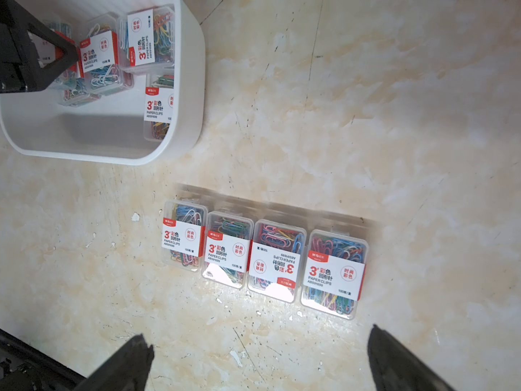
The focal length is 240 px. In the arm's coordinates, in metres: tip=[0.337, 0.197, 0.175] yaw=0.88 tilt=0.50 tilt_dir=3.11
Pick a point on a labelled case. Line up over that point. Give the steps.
Labelled case: at (227, 224)
Where the gripper would land: (307, 257)
Gap right in the picture ≈ -0.084 m
Gap up in the picture ≈ 0.024 m
Picture right, in the arm's axes = (cos(yaw), sin(yaw)) = (cos(0.88), sin(0.88)) = (0.637, 0.771)
Picture up, in the arm's axes = (-sin(yaw), cos(yaw)) = (-0.771, 0.637)
Move = gap right * picture right + gap up * picture up = -0.084 * (0.637, 0.771) + 0.024 * (-0.771, 0.637) = (-0.072, -0.049) m
New position = tip + move = (0.337, 0.197) + (-0.072, -0.049) = (0.265, 0.148) m
Distance to move = sqrt((-0.072)^2 + (-0.049)^2) = 0.087 m
Lined up to begin with (within 0.02 m)? 0.087 >= 0.02, so no
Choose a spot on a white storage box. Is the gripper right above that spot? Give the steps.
White storage box: at (95, 131)
Where the gripper would land: (307, 257)
Gap right in the picture ≈ -0.280 m
Gap up in the picture ≈ 0.128 m
Picture right, in the arm's axes = (cos(yaw), sin(yaw)) = (cos(0.88), sin(0.88)) = (0.637, 0.771)
Picture up, in the arm's axes = (-sin(yaw), cos(yaw)) = (-0.771, 0.637)
Move = gap right * picture right + gap up * picture up = -0.280 * (0.637, 0.771) + 0.128 * (-0.771, 0.637) = (-0.277, -0.134) m
New position = tip + move = (0.337, 0.197) + (-0.277, -0.134) = (0.060, 0.063) m
Distance to move = sqrt((-0.277)^2 + (-0.134)^2) = 0.308 m
Lined up (within 0.02 m)? 0.308 >= 0.02, so no
